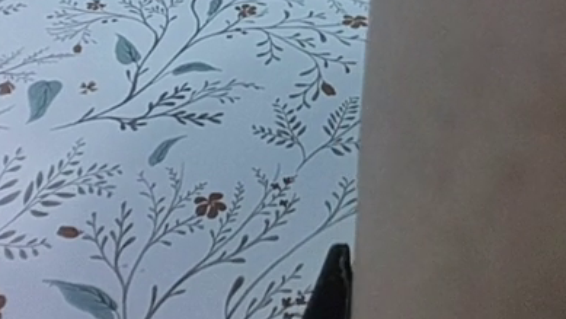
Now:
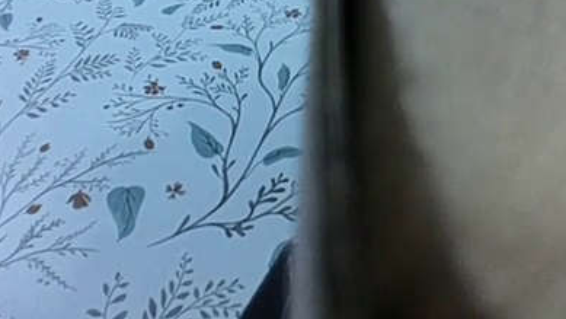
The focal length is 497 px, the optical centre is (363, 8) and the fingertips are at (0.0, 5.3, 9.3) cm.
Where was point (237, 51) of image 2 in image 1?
out of view
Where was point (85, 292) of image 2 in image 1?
out of view
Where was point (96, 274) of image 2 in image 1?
[2, 147]
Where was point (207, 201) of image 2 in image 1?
[112, 98]
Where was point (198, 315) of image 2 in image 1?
[75, 190]
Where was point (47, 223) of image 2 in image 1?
out of view
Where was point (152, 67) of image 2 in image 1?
out of view
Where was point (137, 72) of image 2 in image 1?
out of view
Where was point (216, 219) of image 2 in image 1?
[116, 114]
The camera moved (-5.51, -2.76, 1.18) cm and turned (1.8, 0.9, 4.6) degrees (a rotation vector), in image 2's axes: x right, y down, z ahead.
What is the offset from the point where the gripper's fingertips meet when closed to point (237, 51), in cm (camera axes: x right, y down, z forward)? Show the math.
Match in image 1: out of view, so can't triangulate
Depth by eye ≈ 33.9 cm
Right of the camera ≈ -8.8 cm
Down from the camera ≈ 3.0 cm
Offset = (right, down, depth) - fingertips = (-8.8, 3.0, 33.9) - (0.0, 5.3, 9.3) = (-8.8, -2.3, 24.6) cm
Between the fingers? no
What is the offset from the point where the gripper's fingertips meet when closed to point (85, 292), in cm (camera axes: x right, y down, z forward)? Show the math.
Match in image 1: out of view, so can't triangulate
Depth by eye ≈ 16.2 cm
Right of the camera ≈ -11.6 cm
Down from the camera ≈ 11.8 cm
Offset = (right, down, depth) - fingertips = (-11.6, 11.8, 16.2) - (0.0, 5.3, 9.3) = (-11.6, 6.5, 6.9) cm
Between the fingers? no
